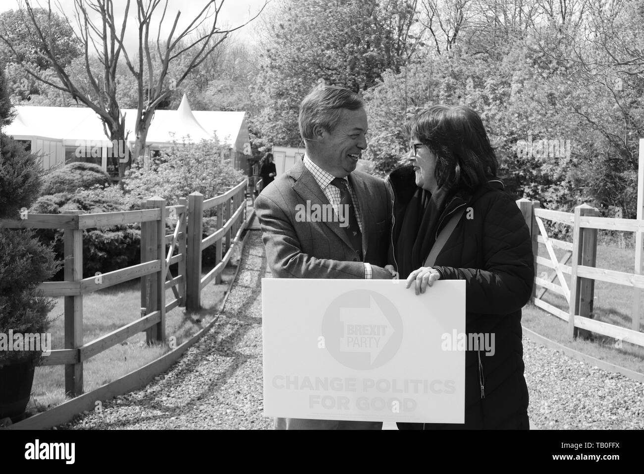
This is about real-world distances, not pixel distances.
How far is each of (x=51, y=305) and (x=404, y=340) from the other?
303cm

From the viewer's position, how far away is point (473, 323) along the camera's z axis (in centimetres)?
251

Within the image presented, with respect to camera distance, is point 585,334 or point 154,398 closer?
point 154,398

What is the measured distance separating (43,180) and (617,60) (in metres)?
9.93

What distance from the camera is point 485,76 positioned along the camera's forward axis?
1945cm

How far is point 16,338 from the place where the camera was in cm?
413

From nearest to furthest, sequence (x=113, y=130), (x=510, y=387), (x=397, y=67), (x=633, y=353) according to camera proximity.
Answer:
(x=510, y=387) < (x=633, y=353) < (x=113, y=130) < (x=397, y=67)

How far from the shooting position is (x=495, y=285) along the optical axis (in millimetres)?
2365

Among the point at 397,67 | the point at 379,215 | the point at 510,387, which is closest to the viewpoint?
the point at 510,387

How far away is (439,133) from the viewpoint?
2.56 m

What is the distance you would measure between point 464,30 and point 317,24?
24.0 ft

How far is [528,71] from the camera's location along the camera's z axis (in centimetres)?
1702

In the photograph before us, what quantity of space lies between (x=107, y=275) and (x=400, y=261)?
3533mm

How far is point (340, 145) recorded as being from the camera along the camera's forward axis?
2.87 m

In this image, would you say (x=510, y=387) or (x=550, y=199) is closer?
(x=510, y=387)

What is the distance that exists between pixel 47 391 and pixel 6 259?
153 centimetres

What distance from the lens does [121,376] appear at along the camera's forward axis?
18.0 ft

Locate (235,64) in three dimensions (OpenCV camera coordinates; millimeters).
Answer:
(-9767, -19450, 72500)

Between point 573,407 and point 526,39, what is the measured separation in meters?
14.8

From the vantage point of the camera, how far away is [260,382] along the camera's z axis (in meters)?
5.92

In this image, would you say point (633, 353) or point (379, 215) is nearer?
point (379, 215)

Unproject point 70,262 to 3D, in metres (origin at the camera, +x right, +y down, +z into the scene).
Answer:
(-1.94, 0.19, 4.94)

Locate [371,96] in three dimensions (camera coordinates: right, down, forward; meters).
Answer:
(1.50, -4.26, 19.53)
